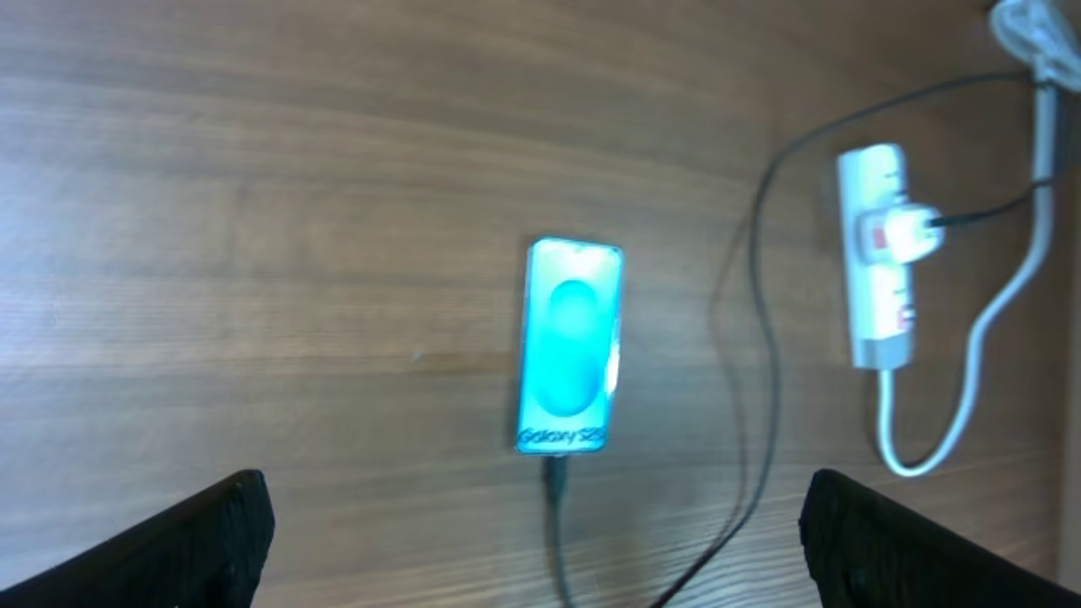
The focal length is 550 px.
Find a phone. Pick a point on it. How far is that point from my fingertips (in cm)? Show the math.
Where the fingertips would meet: at (536, 499), depth ≈ 9.5 cm
Phone: at (576, 269), depth ≈ 37.7 cm
Ahead = object depth − fingertip depth = 37.7 − 9.5 = 28.2 cm
Right of the fingertips ≈ 2.5 cm
Down from the fingertips ≈ -5.8 cm
Total distance = √(ahead² + right² + down²) = √(28.2² + 2.5² + (-5.8)²) = 28.9 cm
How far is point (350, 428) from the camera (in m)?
0.33
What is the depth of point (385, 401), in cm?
33.3
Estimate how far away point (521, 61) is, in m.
0.37
